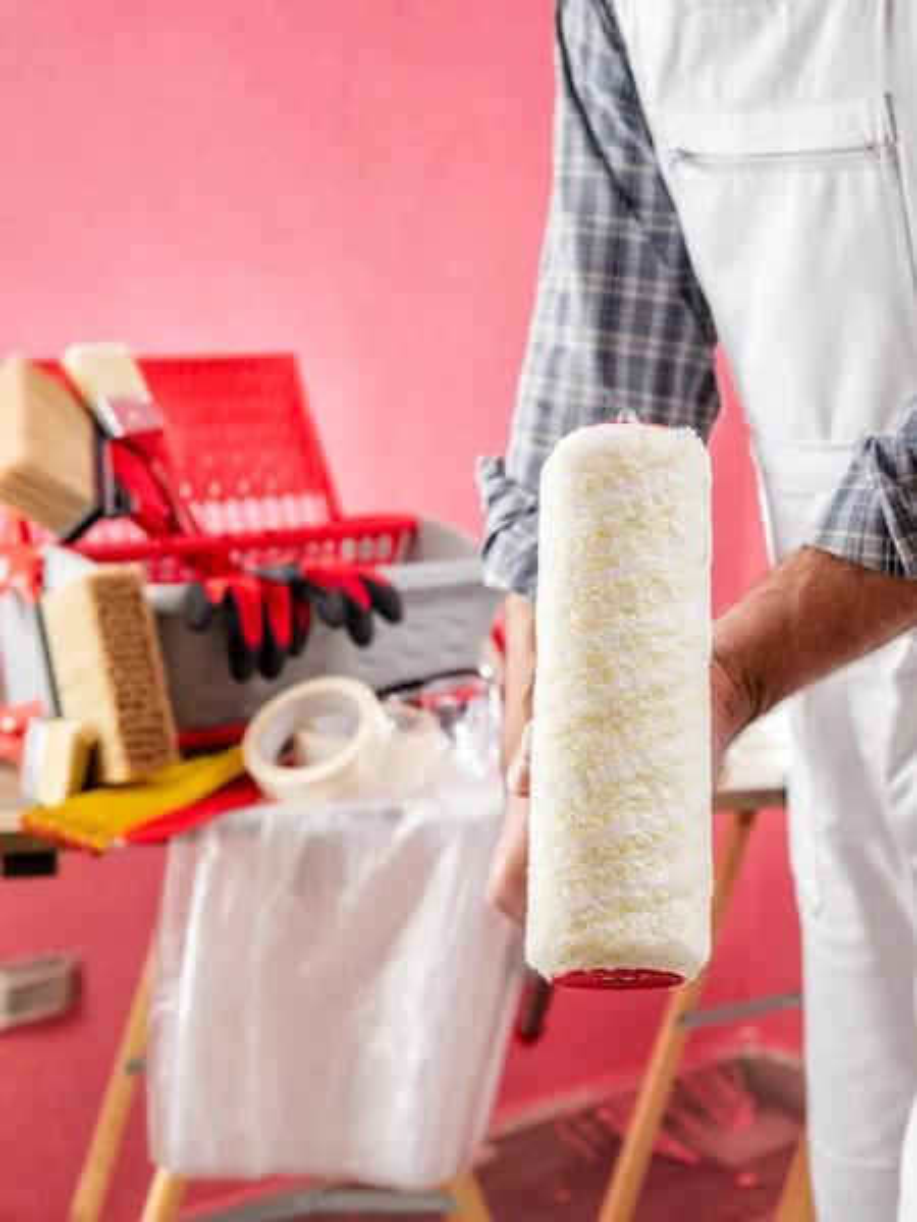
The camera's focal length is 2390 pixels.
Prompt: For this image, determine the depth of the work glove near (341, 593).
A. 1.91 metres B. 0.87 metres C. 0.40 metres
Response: A

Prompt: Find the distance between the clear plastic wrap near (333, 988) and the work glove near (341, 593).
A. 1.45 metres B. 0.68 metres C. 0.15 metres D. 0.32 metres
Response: D

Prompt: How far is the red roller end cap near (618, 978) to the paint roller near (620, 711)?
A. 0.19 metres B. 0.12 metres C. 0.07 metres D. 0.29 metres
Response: B

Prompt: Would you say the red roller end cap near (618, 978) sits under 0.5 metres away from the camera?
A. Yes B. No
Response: B

